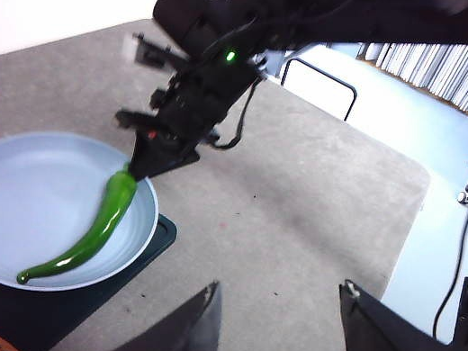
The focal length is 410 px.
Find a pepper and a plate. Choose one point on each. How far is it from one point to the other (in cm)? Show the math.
Pepper: pixel (91, 234), depth ≈ 46.3 cm
Plate: pixel (51, 193), depth ≈ 48.4 cm
Gap in the image plane ≈ 7.3 cm
Depth gap = 48.4 - 46.3 = 2.1 cm
Distance = √(gap in the image plane² + depth gap²) = √(7.3² + 2.1²) = 7.6 cm
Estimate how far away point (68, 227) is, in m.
0.476
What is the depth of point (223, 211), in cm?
62.9
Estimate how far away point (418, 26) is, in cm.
33.0
